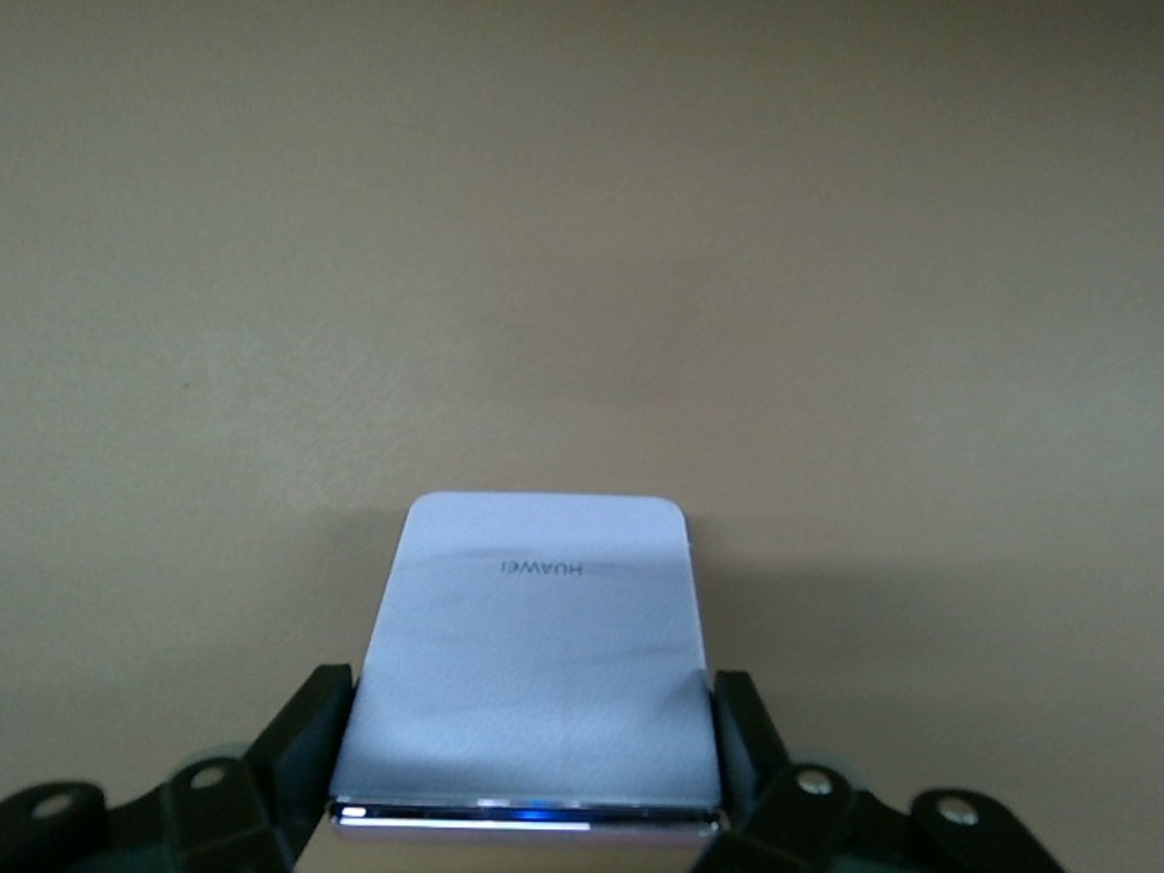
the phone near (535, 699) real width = 7 cm
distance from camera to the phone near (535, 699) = 14 cm
